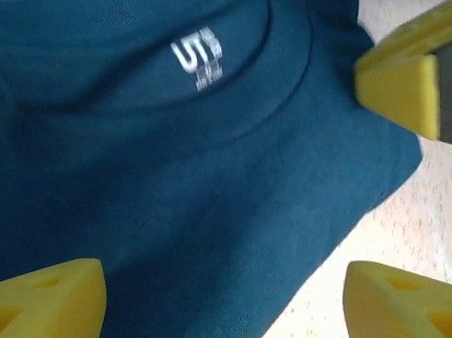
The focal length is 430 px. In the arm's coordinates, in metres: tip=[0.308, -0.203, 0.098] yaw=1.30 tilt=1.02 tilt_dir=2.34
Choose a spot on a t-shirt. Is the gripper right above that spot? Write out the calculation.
T-shirt: at (170, 129)
Where the gripper would land: (126, 281)
Offset right in the image ≈ 0.013 m
Offset up in the image ≈ 0.051 m
Image right, in the arm's axes = (cos(yaw), sin(yaw)) = (cos(1.30), sin(1.30)) = (0.267, 0.964)
Image up, in the arm's axes = (-sin(yaw), cos(yaw)) = (-0.964, 0.267)
Move = offset right × image right + offset up × image up = 0.013 × (0.267, 0.964) + 0.051 × (-0.964, 0.267) = (-0.046, 0.026) m
Goal = tip + move = (0.308, -0.203) + (-0.046, 0.026) = (0.262, -0.177) m
Length of the move = √((-0.046)² + 0.026²) = 0.053 m
Lined up (within 0.02 m)? 0.053 ≥ 0.02, so no
